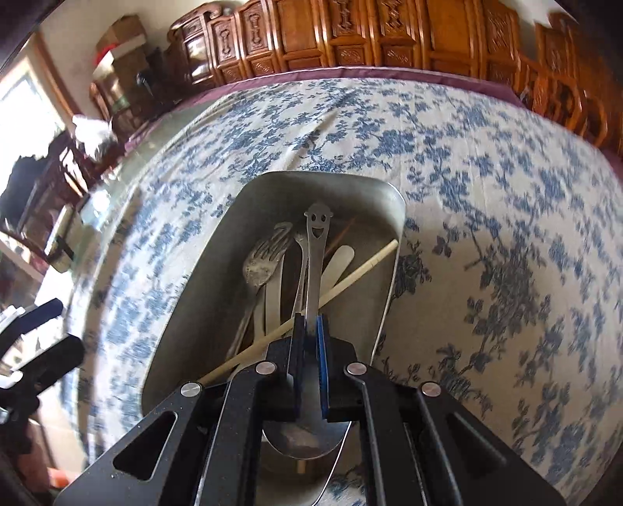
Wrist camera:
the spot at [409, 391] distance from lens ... 70 mm
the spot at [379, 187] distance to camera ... 151 mm
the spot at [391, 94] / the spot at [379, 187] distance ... 330 mm
